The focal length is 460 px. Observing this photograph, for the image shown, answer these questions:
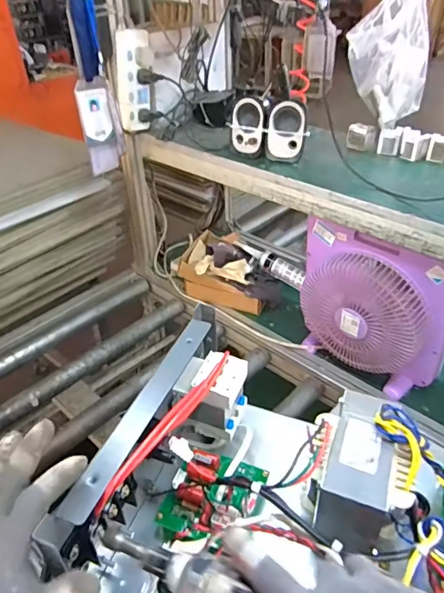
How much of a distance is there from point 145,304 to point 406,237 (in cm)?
89.7

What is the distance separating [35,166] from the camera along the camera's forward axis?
1224 millimetres

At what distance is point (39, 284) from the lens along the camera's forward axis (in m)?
1.261

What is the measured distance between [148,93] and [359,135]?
505 millimetres

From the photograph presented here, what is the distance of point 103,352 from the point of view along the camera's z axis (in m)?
1.149

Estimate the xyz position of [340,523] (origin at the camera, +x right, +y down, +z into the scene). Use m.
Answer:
(0.106, 0.202, 0.410)

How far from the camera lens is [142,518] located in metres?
0.465

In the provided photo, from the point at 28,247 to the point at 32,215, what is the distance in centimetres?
8.7

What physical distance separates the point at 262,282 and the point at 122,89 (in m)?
0.567

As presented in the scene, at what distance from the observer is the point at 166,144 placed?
1113 mm

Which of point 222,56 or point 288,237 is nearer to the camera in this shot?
point 222,56

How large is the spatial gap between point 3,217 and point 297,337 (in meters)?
0.759

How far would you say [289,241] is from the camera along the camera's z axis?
64.27 inches

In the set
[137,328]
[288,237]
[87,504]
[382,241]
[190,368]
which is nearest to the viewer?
[87,504]

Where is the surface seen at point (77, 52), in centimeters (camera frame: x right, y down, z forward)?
(-26.5, -44.7, 85.1)

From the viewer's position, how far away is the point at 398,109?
101.1 centimetres

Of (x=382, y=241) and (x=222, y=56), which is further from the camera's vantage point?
(x=222, y=56)

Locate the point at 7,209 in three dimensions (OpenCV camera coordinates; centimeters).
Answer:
(-50.0, -20.3, 107.4)

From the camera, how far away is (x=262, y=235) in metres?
1.876

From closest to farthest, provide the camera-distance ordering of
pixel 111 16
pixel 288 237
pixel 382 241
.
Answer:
pixel 382 241
pixel 111 16
pixel 288 237

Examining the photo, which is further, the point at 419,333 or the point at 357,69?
the point at 357,69

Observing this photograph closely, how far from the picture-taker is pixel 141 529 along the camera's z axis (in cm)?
46.1

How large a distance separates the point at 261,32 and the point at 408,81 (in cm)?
47.7
